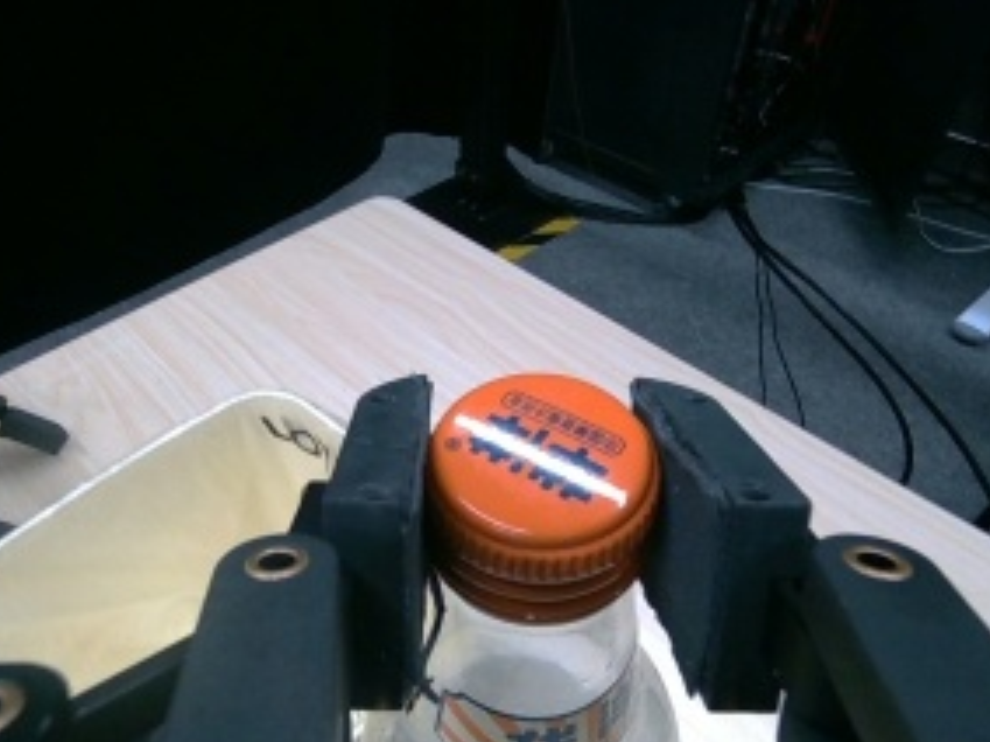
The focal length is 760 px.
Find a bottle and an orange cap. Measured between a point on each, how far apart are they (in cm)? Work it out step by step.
Bottle: pixel (540, 722), depth ≈ 9.5 cm
Orange cap: pixel (543, 477), depth ≈ 8.6 cm
Offset in the image plane ≈ 3.2 cm
Depth offset = 9.5 − 8.6 = 0.9 cm
Distance = √(offset in the image plane² + depth offset²) = √(3.2² + 0.9²) = 3.3 cm
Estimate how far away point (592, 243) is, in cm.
179.1
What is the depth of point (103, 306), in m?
1.396
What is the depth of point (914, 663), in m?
0.056
